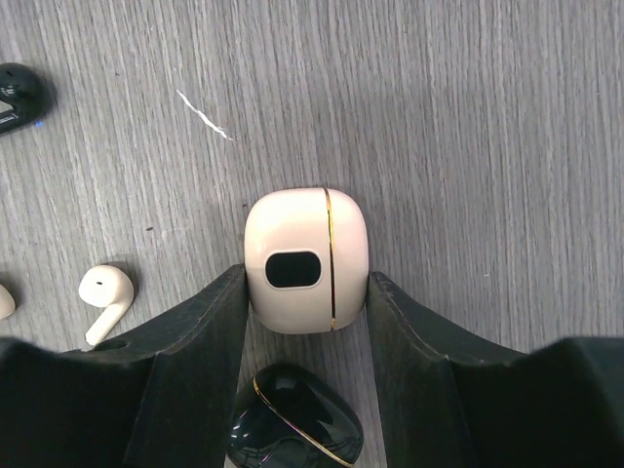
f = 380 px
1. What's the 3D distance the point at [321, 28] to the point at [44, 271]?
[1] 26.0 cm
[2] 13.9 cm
[2]
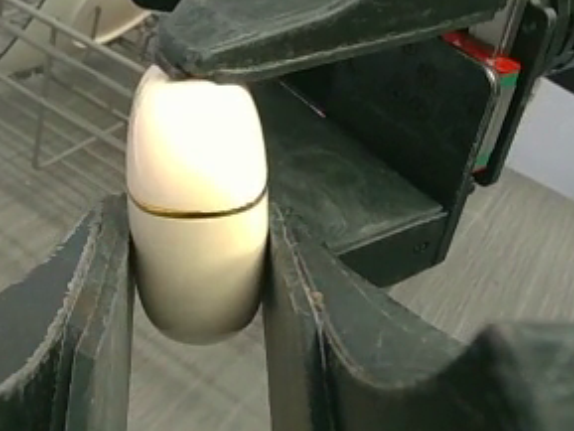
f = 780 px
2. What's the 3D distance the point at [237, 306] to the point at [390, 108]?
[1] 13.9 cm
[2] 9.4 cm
[2]
